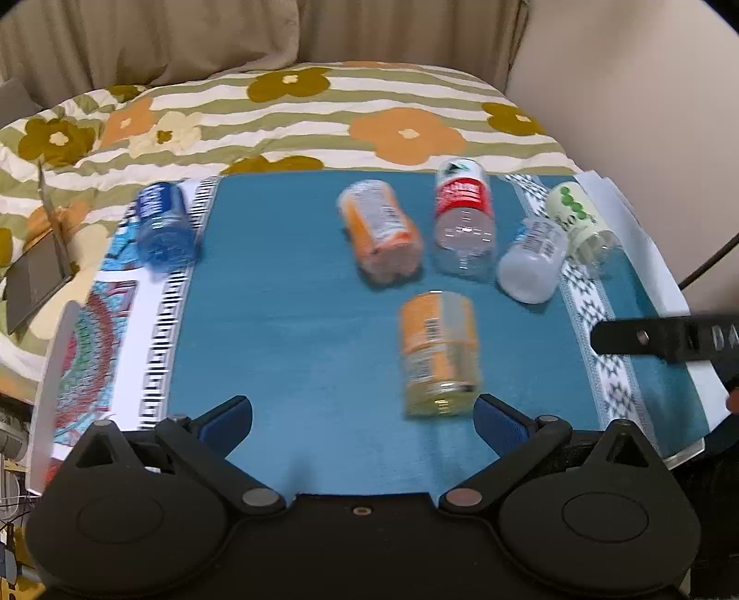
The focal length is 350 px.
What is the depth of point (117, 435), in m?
0.076
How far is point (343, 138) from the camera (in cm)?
73.5
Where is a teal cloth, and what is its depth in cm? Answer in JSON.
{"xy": [286, 323], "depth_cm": 29.3}
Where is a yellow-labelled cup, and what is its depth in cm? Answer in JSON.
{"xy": [438, 352], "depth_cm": 22.3}
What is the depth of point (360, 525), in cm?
5.5
